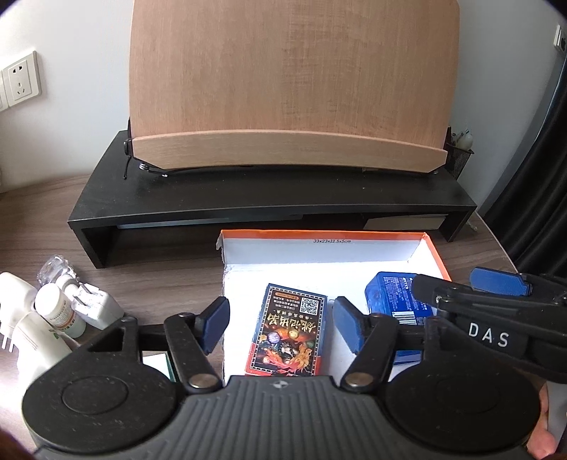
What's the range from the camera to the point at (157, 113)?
It's about 8.5 in away.
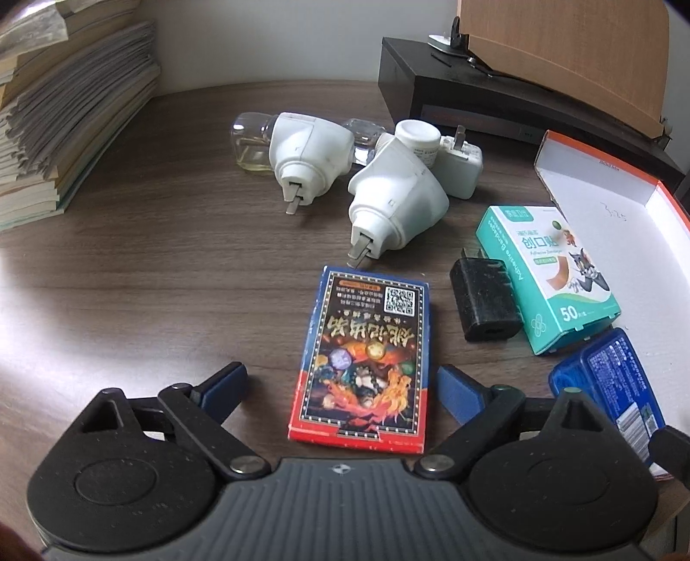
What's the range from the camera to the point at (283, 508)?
It's about 1.9 in away.
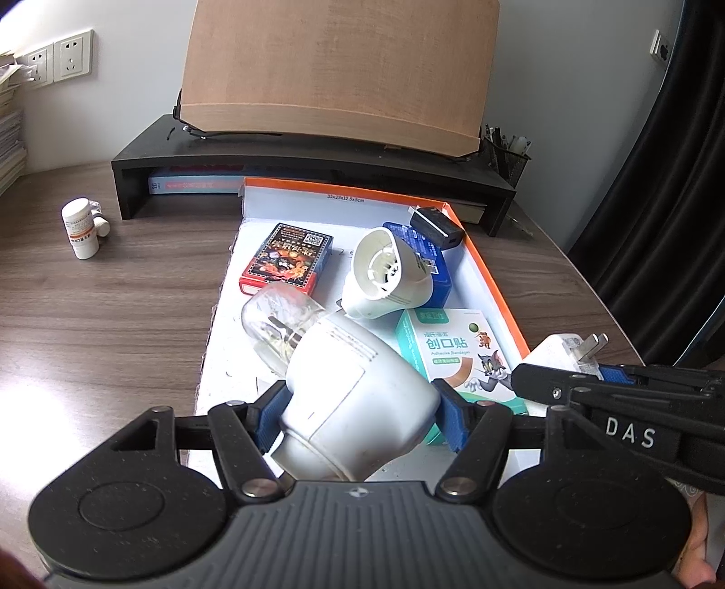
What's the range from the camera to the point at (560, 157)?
It's about 23.5 in away.
